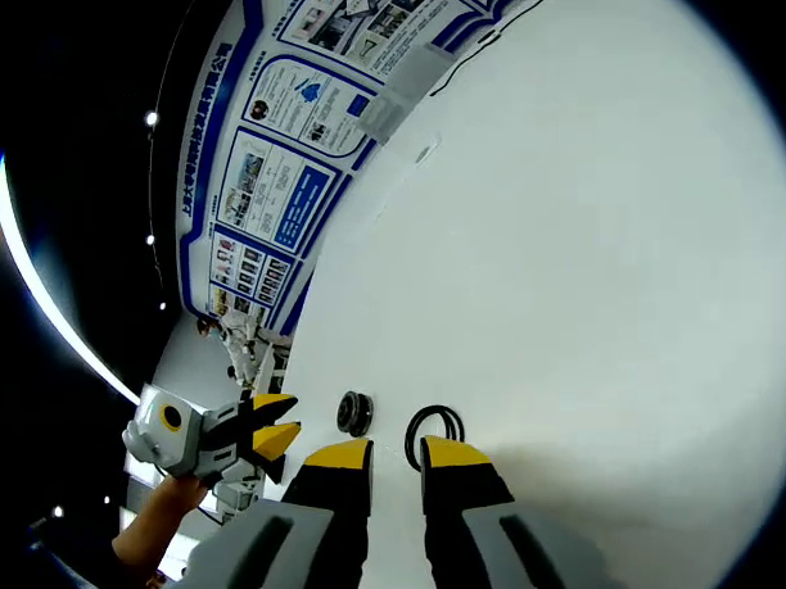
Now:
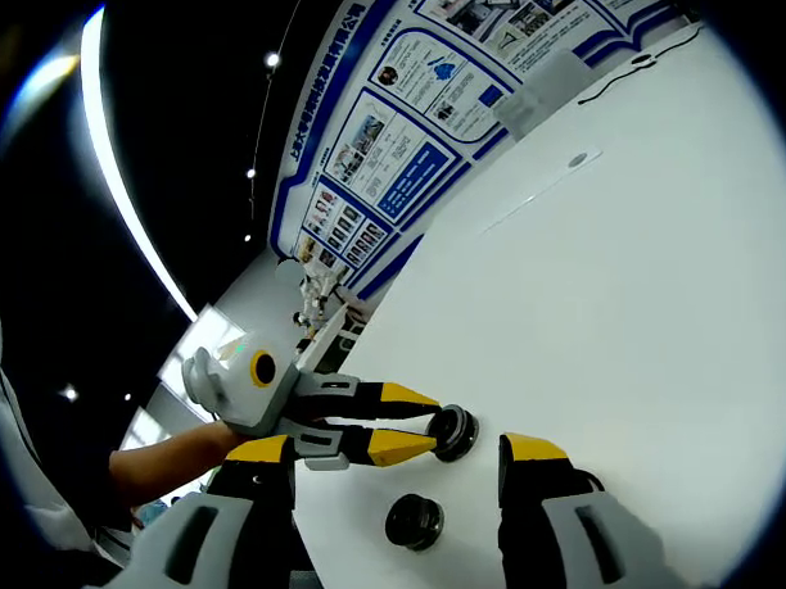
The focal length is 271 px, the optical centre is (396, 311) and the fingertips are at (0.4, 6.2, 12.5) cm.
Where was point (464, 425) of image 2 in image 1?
[358, 404]
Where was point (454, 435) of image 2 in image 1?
[352, 414]
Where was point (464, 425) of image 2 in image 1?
[357, 404]
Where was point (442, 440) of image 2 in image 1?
[347, 421]
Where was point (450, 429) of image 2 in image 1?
[348, 410]
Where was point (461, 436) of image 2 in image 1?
[358, 413]
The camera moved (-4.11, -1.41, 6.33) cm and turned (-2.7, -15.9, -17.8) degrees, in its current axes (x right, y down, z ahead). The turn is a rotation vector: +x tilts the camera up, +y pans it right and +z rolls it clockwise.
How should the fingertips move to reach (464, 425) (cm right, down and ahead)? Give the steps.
Same point in image 1: (358, 404)
Lens distortion: too large to triangulate
Depth by eye ≈ 17.9 cm
Right of the camera ≈ 4.9 cm
Down from the camera ≈ 8.2 cm
From the fingertips = (right, down, depth) − fingertips = (4.9, 8.2, 17.9) − (0.4, 6.2, 12.5) = (4.5, 2.0, 5.4) cm
Would the fingertips close on that exact spot? no
